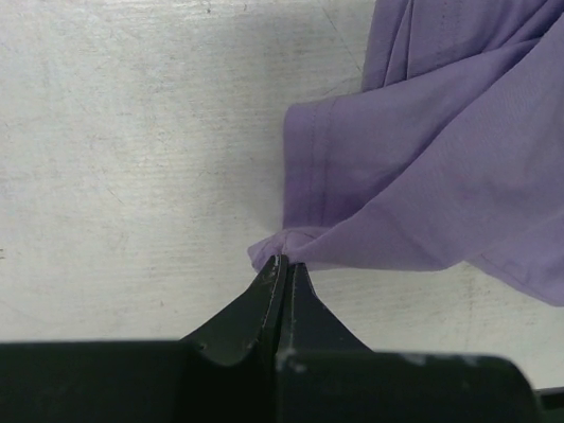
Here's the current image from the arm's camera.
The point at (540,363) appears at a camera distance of 0.268 m.
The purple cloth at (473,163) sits 0.179 m from the camera.
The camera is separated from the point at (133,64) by 0.179 m.
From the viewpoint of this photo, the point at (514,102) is 0.169 m away.
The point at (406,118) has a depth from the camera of 0.185 m.
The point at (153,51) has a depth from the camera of 0.177 m.
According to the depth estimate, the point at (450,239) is 0.195 m from the camera.
